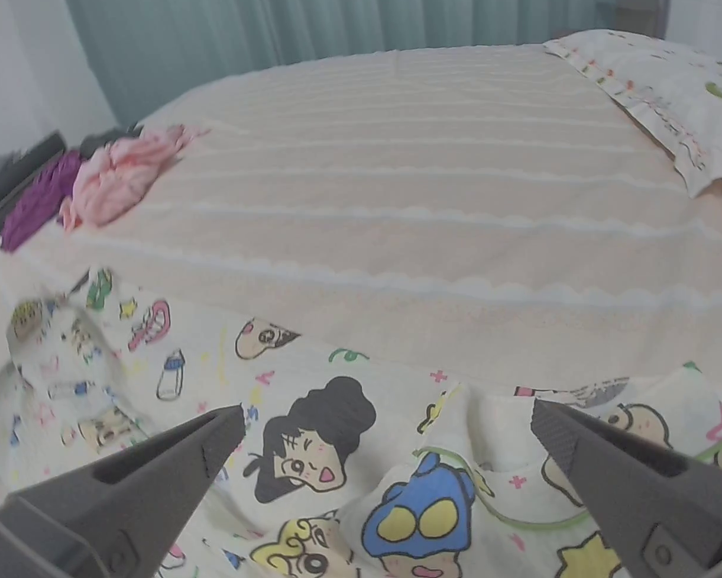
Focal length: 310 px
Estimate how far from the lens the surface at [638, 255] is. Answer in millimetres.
Approx. 177 millimetres

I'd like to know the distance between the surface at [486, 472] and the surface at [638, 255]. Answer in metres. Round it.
Approx. 0.19 metres

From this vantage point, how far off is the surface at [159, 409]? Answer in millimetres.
Approx. 179 millimetres

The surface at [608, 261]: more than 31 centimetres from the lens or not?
No

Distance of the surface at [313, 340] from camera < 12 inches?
Yes

